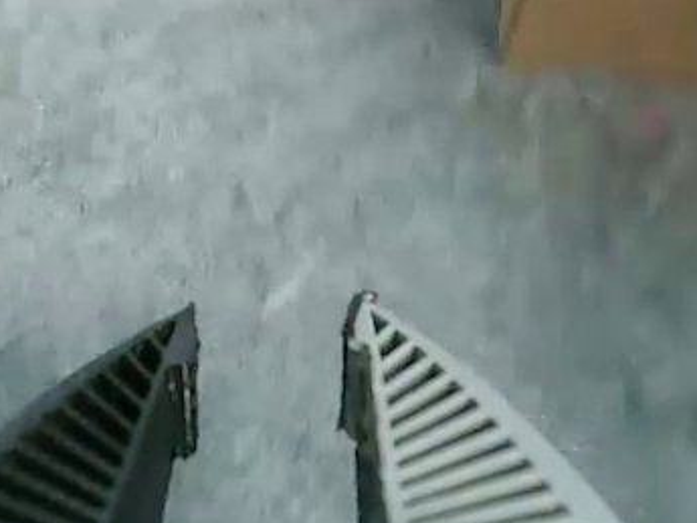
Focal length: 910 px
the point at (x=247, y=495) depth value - 0.168 m
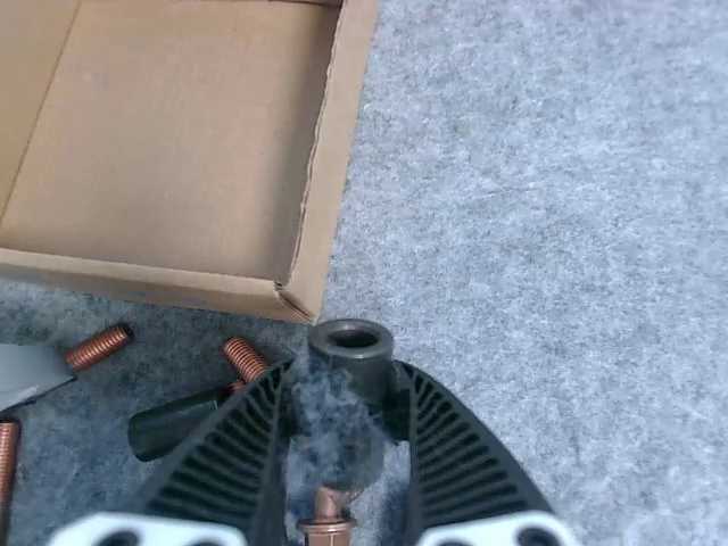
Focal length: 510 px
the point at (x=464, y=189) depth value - 0.207 m
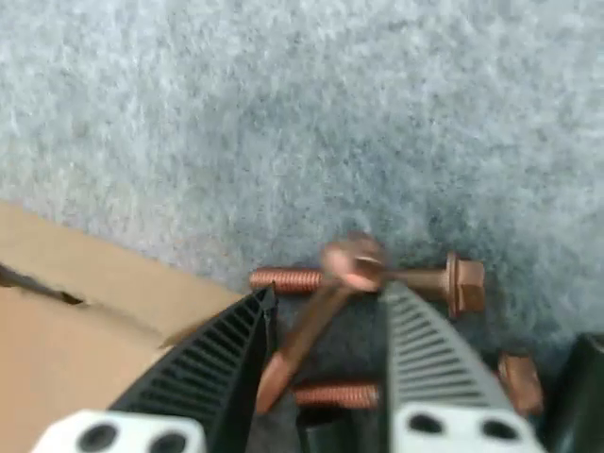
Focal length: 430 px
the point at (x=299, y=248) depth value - 0.146 m
